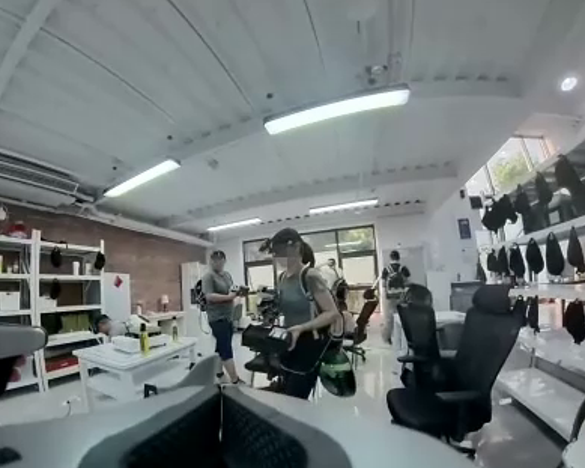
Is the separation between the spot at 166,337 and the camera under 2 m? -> yes
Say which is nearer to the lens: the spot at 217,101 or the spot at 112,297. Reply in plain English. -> Closer: the spot at 217,101
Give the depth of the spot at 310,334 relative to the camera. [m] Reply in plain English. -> 1.22 m or so.
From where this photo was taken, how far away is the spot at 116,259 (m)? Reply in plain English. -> 3.27 m or so.
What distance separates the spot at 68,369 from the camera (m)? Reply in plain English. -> That's 1.56 m.
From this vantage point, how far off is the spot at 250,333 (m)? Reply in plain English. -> Approximately 1.11 m.
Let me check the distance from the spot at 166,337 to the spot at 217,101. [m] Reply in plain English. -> I'd say 2.10 m.
